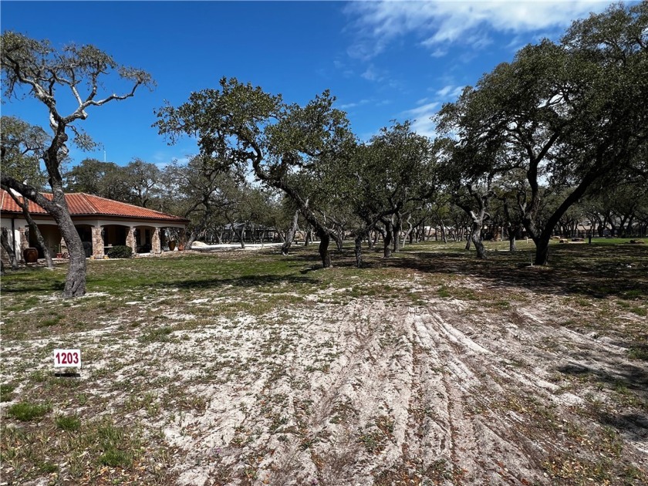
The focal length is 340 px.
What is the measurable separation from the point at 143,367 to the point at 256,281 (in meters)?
7.67

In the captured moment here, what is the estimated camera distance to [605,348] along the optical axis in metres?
5.15

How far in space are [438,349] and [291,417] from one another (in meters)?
2.83

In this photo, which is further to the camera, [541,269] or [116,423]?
[541,269]

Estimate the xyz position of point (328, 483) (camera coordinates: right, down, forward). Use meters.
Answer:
(0.03, 1.84, 2.57)

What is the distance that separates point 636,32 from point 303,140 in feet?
39.8

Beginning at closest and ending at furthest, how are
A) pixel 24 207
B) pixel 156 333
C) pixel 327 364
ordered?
pixel 327 364 → pixel 156 333 → pixel 24 207

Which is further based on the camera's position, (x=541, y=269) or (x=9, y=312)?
(x=541, y=269)

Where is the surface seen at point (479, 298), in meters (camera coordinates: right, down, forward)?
(4.10, 1.48, 8.85)

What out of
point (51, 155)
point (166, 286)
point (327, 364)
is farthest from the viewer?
point (166, 286)

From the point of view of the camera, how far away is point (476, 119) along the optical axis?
14.0 meters

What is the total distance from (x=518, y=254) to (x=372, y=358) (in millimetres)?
21415

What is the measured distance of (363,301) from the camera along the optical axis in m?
8.91

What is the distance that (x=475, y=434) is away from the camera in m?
3.12

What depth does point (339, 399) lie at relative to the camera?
3.78 m

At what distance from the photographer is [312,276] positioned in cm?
1353

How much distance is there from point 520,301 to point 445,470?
275 inches

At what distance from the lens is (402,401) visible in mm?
3750

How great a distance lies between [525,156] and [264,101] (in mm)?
13581

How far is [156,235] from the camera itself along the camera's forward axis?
1153 inches

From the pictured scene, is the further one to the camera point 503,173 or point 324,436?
point 503,173

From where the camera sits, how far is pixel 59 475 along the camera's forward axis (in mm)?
2607

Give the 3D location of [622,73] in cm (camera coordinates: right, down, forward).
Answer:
(894, -508, 1006)
